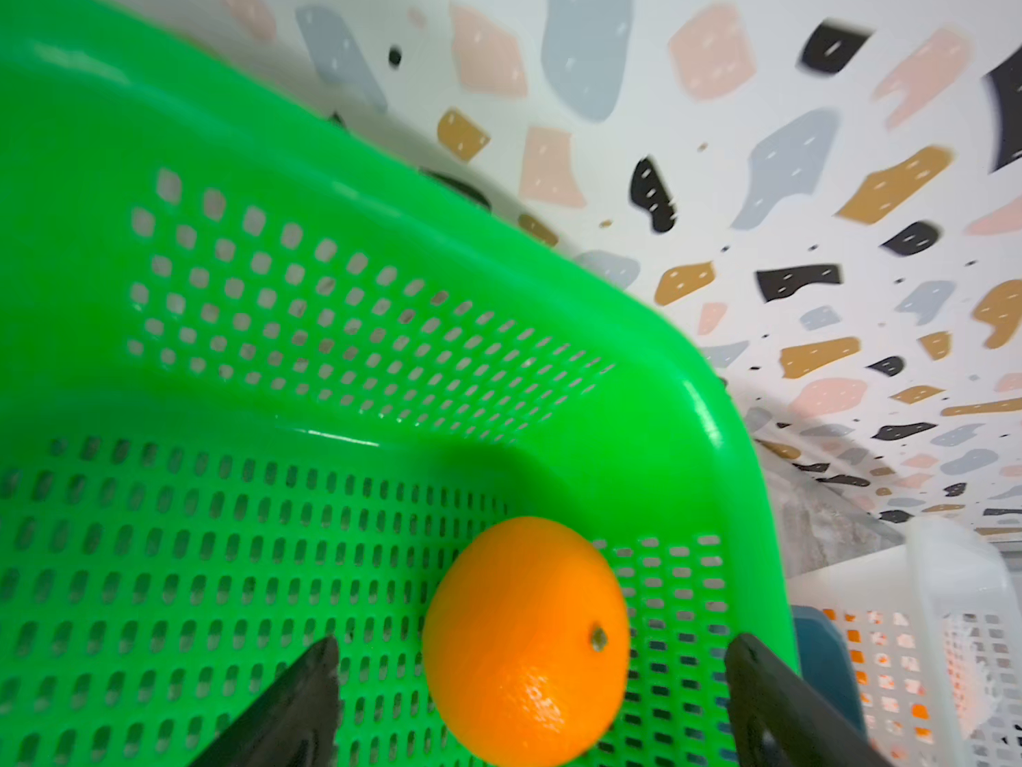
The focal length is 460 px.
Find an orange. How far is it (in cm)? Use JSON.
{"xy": [526, 625], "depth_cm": 13.3}
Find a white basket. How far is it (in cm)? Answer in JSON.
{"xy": [918, 605], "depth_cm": 23.4}
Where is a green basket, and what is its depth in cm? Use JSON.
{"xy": [239, 371], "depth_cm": 13.3}
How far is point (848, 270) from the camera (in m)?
0.235
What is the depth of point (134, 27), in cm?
7.5
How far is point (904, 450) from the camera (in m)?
0.402
